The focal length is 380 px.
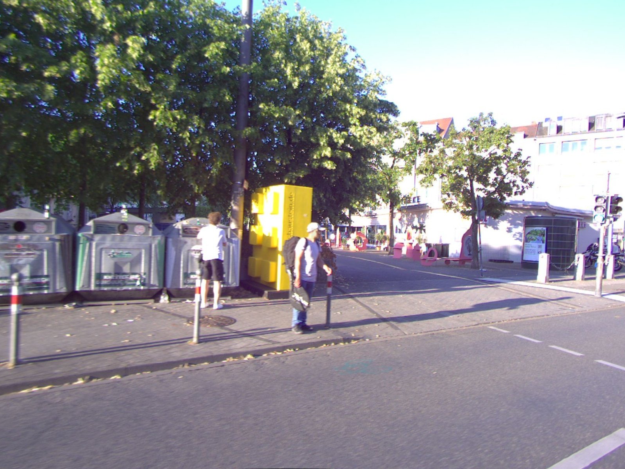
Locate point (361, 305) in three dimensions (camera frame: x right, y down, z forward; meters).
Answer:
(1.00, 1.41, 7.99)

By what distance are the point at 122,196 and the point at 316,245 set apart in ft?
17.2

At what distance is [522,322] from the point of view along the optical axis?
297 inches

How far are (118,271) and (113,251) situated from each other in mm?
365

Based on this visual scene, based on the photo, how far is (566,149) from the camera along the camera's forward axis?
57890mm

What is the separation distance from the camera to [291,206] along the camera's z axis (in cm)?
861

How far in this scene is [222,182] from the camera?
9.91 metres

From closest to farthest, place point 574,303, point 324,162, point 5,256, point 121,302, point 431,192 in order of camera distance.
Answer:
point 5,256 < point 121,302 < point 324,162 < point 574,303 < point 431,192

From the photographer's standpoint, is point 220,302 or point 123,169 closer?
point 220,302

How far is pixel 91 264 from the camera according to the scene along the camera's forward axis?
6.55m

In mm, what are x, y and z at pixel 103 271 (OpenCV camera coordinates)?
(-3734, 624, 6654)

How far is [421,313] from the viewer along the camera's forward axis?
768 cm

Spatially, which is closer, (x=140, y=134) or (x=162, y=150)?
(x=140, y=134)

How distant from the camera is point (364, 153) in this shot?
10.9 m

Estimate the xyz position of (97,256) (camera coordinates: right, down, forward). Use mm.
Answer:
(-3813, 385, 6624)

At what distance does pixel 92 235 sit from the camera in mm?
6549

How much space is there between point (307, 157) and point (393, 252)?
1781cm

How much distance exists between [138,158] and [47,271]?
3.50 metres

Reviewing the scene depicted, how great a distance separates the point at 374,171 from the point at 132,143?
6.04 m

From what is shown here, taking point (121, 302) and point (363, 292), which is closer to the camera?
point (121, 302)

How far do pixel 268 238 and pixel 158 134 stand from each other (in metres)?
3.16

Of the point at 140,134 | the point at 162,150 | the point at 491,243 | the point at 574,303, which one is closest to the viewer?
the point at 140,134

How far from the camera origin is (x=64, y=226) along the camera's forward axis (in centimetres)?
652
